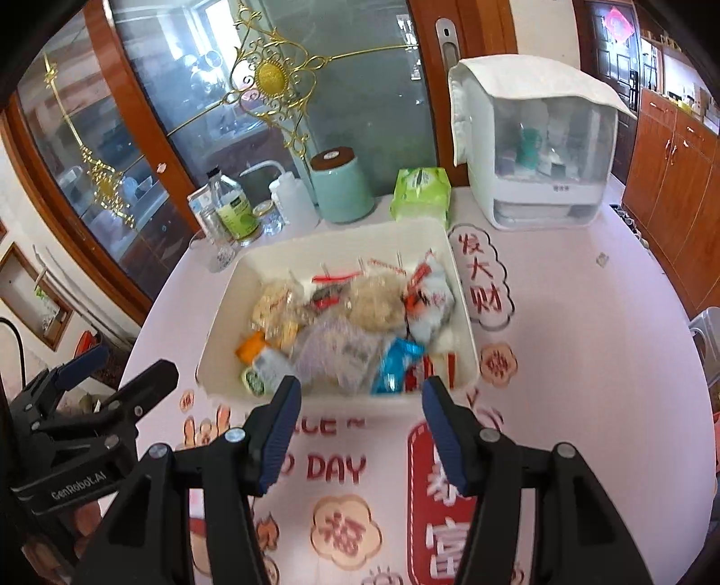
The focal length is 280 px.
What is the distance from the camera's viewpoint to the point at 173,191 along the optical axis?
0.56 m

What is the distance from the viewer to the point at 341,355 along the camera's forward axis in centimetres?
27.2

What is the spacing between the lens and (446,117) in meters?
0.44

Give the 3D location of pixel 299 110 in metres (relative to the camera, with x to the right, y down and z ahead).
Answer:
(-0.126, -0.410, 0.450)

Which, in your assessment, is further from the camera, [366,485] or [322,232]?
[322,232]

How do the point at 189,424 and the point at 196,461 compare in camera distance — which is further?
the point at 189,424

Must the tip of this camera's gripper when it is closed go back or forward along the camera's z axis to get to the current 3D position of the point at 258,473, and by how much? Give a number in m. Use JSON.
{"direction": "back", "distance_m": 0.062}

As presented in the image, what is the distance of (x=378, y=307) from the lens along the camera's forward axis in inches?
12.42

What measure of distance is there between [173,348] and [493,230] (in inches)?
25.79

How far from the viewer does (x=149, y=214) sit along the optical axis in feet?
3.90

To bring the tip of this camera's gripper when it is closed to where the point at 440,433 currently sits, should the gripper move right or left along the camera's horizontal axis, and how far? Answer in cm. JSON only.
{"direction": "right", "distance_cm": 2.8}

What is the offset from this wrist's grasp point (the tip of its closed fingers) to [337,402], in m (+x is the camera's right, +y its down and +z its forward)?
(-0.023, 0.048, 0.112)

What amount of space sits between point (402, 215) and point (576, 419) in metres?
0.42

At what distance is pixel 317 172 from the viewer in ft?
1.52

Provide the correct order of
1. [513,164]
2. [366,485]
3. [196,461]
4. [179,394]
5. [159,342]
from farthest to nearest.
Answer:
[159,342], [179,394], [513,164], [366,485], [196,461]

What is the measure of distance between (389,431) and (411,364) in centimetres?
8.2

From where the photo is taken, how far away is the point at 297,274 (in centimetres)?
44.9

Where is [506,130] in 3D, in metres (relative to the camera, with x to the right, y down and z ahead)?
(0.213, -0.262, 0.298)

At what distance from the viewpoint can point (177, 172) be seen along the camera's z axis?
0.52 metres

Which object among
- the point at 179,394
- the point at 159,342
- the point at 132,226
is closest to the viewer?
the point at 179,394

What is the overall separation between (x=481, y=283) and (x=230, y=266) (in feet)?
1.67

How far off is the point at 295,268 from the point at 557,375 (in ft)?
1.36

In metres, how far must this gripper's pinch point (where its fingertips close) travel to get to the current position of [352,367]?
0.14

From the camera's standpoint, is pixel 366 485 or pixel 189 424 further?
pixel 189 424

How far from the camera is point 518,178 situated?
1.089ft

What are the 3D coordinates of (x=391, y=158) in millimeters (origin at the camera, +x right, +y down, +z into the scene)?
(67, -338, 546)

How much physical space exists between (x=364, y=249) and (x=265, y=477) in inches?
14.34
